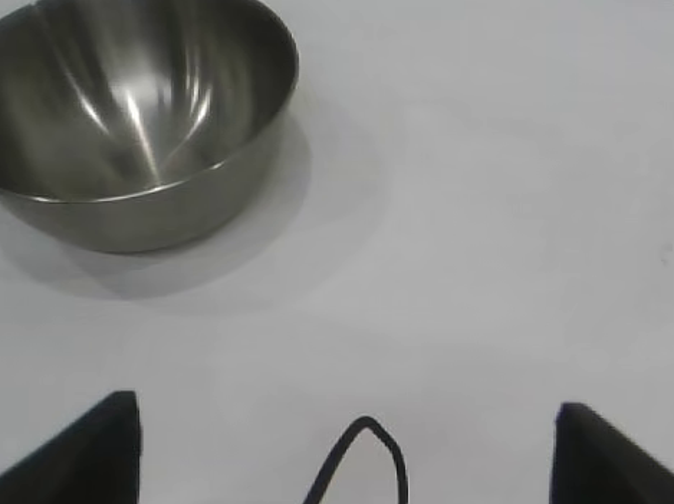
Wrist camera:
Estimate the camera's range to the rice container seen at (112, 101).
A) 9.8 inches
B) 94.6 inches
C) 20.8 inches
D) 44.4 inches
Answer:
C)
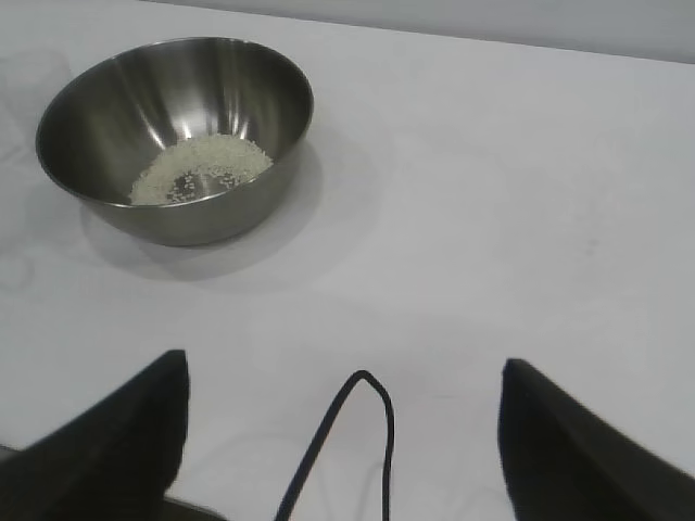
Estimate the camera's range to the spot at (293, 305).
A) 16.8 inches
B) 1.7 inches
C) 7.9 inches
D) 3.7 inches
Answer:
A)
